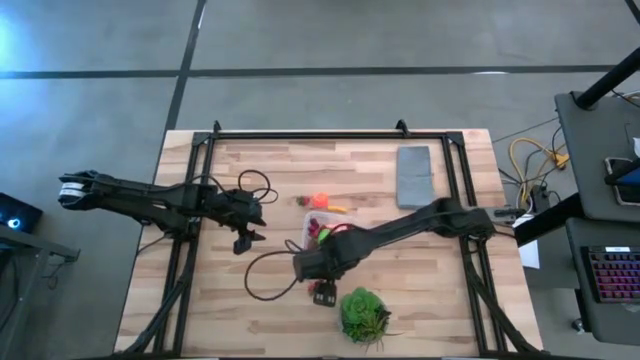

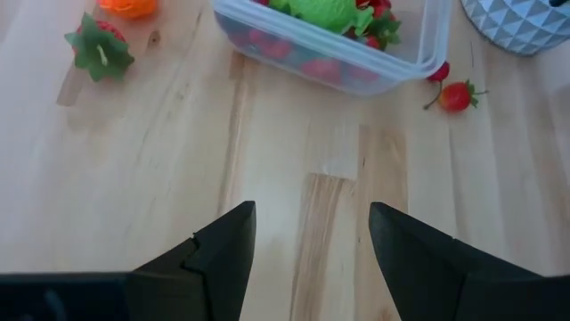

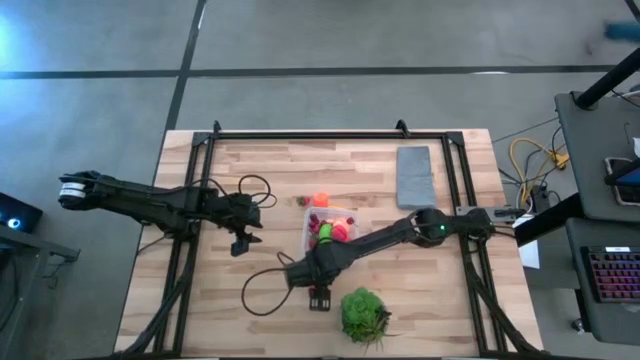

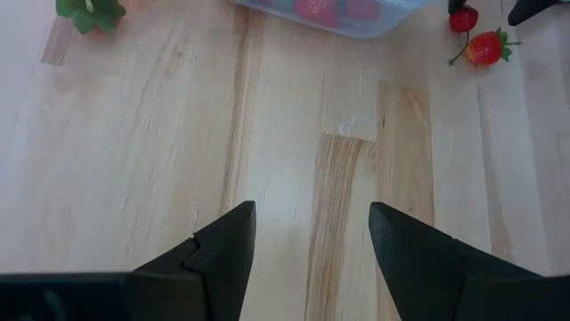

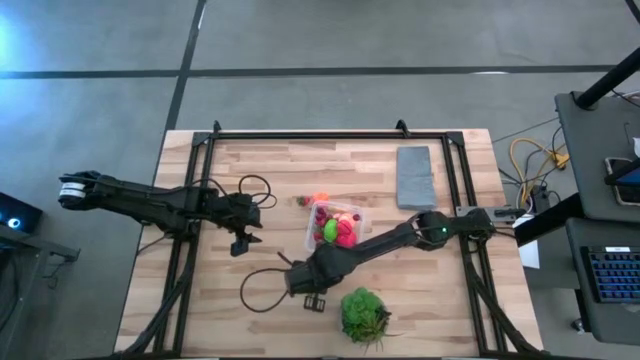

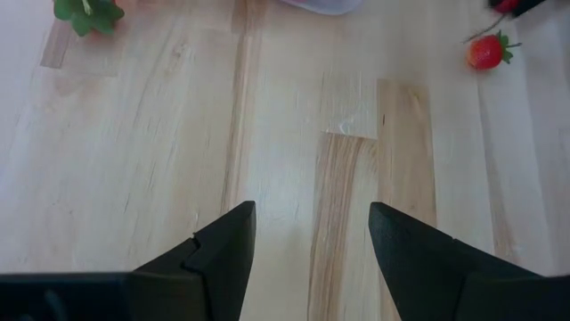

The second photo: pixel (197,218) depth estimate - 19.1 cm
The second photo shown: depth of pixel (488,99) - 28.0 cm
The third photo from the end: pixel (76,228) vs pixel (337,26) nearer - pixel (76,228)
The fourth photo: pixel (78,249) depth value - 15.4 cm
